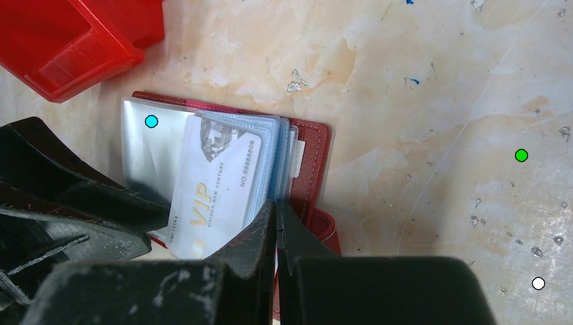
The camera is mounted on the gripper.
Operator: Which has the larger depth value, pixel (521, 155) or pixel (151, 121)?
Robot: pixel (151, 121)
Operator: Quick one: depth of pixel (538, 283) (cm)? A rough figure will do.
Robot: 10 cm
